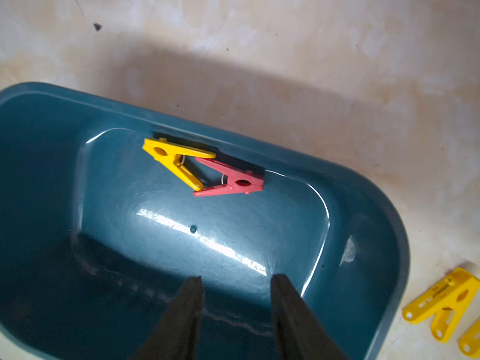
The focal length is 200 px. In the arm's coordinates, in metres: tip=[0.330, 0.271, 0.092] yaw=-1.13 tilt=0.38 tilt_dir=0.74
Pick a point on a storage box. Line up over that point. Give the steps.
Storage box: at (37, 93)
Where the gripper would land: (244, 232)
Gap right in the picture ≈ -0.107 m
Gap up in the picture ≈ 0.090 m
Picture right, in the arm's axes = (cos(yaw), sin(yaw)) = (cos(-1.13), sin(-1.13)) = (0.427, -0.904)
Picture up, in the arm's axes = (-sin(yaw), cos(yaw)) = (0.904, 0.427)
Move = gap right × picture right + gap up × picture up = -0.107 × (0.427, -0.904) + 0.090 × (0.904, 0.427) = (0.036, 0.135) m
Goal = tip + move = (0.330, 0.271) + (0.036, 0.135) = (0.366, 0.406) m
Length of the move = √(0.036² + 0.135²) = 0.140 m
Lined up to begin with (within 0.02 m)? 0.140 ≥ 0.02, so no
